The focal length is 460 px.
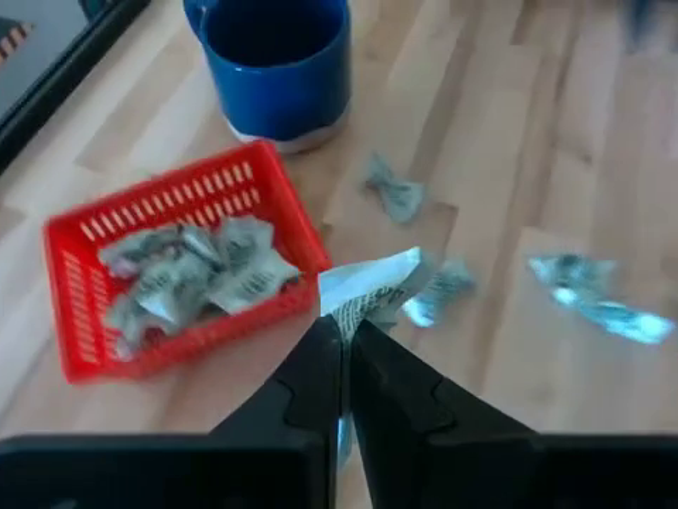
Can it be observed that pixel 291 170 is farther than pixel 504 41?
No

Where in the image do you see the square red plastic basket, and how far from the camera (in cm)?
[74, 269], 27.2 cm

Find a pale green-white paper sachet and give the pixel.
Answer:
[372, 284]

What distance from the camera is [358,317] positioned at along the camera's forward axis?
0.341 feet

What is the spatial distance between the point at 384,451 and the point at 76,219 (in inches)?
10.68

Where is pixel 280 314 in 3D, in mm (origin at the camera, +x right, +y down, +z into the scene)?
(-36, 37, 278)

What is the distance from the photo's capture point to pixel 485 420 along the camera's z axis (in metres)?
0.063

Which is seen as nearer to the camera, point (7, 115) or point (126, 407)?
point (126, 407)

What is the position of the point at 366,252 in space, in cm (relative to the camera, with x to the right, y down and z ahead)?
(1.8, -0.1, 31.8)

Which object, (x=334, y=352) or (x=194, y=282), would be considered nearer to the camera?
(x=334, y=352)

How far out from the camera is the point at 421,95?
0.388 meters

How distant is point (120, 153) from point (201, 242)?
15.1cm

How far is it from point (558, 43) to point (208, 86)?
30.9cm

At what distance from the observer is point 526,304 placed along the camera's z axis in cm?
29.8

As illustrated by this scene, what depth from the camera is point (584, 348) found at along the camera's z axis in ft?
0.933

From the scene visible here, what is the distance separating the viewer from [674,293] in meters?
0.300

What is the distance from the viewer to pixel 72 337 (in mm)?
239

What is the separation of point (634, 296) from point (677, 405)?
66mm

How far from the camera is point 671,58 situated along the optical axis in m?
0.399
